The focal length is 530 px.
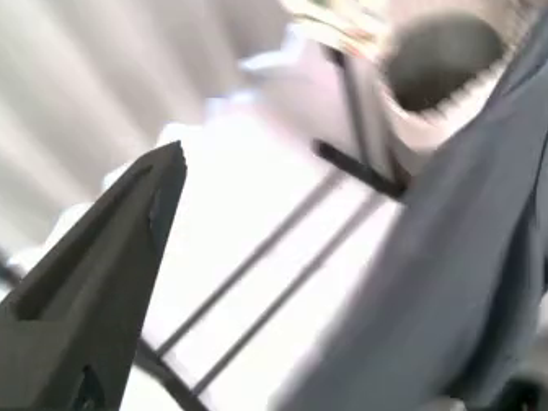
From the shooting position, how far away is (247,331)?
1301 mm

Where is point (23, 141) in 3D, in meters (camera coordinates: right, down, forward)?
(-0.623, -0.165, 1.406)

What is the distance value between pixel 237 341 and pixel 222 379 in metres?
0.089

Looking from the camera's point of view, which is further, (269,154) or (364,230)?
(269,154)

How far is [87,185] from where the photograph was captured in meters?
1.616

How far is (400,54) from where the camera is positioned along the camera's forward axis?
1.339 metres

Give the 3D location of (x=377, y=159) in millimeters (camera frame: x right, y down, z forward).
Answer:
(290, -129, 1446)

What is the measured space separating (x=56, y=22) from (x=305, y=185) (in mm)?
742

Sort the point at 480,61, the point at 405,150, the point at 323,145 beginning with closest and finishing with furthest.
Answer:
the point at 405,150, the point at 480,61, the point at 323,145

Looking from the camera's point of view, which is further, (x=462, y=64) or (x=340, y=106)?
(x=340, y=106)

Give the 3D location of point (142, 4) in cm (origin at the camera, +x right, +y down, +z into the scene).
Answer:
(-34.0, -52.9, 140.6)

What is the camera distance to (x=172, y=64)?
1578 millimetres

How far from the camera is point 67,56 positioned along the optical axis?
1363 millimetres

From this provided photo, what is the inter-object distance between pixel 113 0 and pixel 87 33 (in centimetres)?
10.5

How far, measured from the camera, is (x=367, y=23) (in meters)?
0.836

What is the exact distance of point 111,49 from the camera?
1.434m

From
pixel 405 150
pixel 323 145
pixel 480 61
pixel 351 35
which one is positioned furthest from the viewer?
pixel 323 145

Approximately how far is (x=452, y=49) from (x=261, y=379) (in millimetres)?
951

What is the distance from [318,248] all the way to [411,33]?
24.02 inches

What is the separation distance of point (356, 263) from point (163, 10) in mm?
855

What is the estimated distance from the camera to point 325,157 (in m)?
1.508

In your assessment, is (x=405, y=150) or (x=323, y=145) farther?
(x=323, y=145)

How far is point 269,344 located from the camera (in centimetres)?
126.8
